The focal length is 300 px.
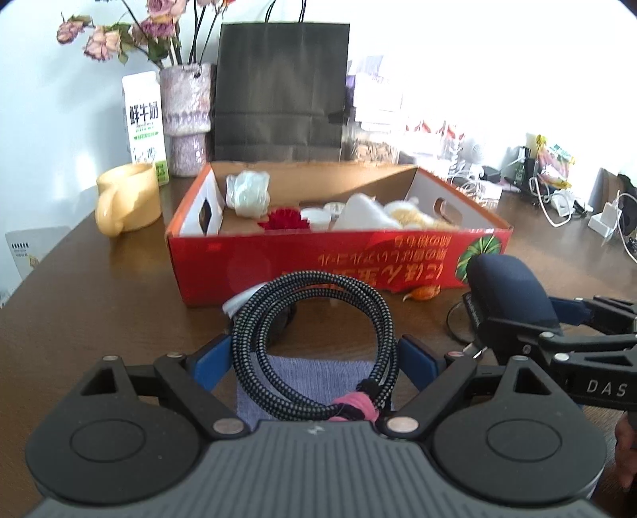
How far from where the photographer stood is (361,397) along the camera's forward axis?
11.8cm

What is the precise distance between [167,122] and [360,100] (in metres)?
0.38

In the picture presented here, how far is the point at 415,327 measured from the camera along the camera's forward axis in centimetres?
24.2

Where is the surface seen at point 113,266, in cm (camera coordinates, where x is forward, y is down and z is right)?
(28.9, 0.1, -23.7)

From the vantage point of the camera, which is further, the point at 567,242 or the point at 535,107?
the point at 535,107

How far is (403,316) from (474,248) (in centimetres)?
10.0

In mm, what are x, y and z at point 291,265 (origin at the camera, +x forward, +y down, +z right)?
(235, 0, -20)

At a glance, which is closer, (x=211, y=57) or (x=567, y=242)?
(x=567, y=242)

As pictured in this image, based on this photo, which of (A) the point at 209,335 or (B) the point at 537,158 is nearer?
(A) the point at 209,335

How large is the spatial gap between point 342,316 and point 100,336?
21.6 cm

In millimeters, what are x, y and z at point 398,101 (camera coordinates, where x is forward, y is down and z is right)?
(503, -320, 159)

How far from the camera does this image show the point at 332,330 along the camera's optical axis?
0.772ft

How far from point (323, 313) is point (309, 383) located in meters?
0.07

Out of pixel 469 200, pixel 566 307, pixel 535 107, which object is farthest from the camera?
pixel 535 107

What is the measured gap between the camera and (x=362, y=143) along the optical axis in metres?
0.56

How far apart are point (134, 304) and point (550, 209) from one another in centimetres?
88.8

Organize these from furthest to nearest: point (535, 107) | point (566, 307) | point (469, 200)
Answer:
point (535, 107) > point (469, 200) > point (566, 307)

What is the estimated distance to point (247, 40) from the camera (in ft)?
1.44

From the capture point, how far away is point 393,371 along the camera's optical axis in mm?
130

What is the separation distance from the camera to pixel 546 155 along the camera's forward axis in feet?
2.16

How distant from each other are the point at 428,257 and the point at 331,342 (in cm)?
11.7

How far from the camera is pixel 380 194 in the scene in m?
0.46

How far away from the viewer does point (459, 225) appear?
1.149 ft
